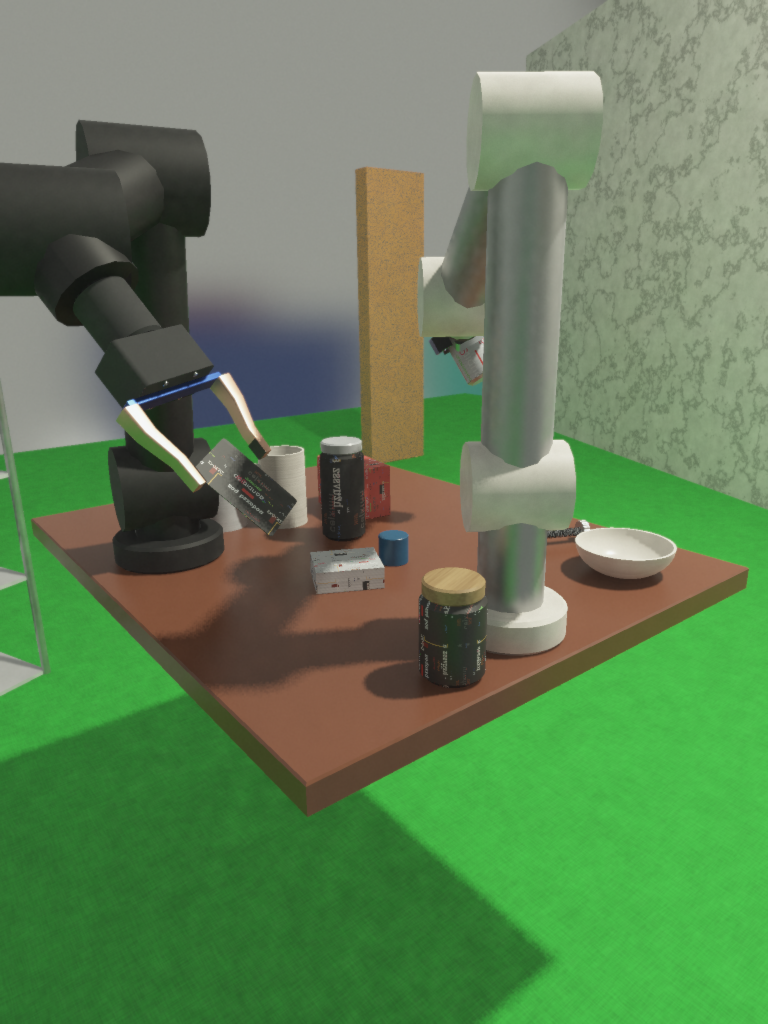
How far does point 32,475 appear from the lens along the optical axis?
4005 mm

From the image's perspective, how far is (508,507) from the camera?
64.7cm

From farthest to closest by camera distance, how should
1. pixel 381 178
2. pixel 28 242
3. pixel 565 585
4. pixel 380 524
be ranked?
pixel 381 178
pixel 380 524
pixel 565 585
pixel 28 242

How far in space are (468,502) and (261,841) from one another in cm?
94.0

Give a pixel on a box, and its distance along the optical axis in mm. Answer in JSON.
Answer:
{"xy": [346, 570], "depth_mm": 821}

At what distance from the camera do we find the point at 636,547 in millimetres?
910

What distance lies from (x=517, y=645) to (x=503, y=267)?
13.44 inches

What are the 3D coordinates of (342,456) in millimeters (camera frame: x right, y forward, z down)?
(-56, 959, -75)

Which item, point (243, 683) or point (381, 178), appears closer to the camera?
point (243, 683)

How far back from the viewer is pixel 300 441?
481.1 centimetres

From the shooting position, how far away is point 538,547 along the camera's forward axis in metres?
0.68

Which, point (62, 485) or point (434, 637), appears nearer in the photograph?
point (434, 637)

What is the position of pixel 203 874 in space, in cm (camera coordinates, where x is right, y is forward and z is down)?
(-31.4, 123.7, 63.1)

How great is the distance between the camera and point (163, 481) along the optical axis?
873mm

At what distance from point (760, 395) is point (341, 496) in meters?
2.86

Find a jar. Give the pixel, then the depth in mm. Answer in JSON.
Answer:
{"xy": [342, 488], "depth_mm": 968}

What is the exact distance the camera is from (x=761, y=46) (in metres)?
3.00

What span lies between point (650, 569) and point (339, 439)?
0.44 meters

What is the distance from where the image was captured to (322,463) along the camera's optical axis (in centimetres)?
97.1
